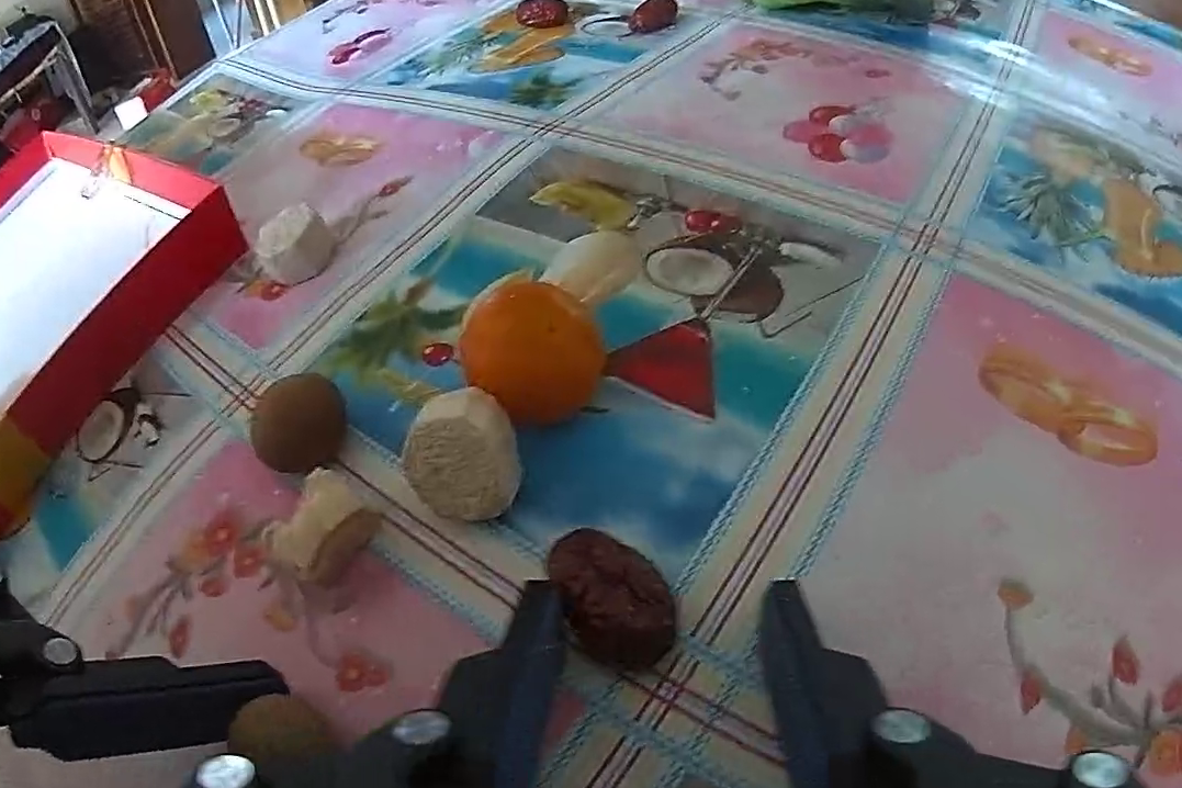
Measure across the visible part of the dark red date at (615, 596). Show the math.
Real size ≈ 2.9 cm
Edge pixels: (588, 527), (644, 671)
Size in the image = √((644 - 588)² + (671 - 527)²) = 155 px
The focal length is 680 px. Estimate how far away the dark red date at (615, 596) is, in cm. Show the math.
Depth = focal length · real size / size in the image = 680 · 2.9 / 155 = 12.7 cm
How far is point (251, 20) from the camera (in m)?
1.547
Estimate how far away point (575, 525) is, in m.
0.142
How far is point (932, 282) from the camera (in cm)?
18.0
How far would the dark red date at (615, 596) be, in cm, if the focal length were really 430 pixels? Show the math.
Depth = focal length · real size / size in the image = 430 · 2.9 / 155 = 8.0 cm
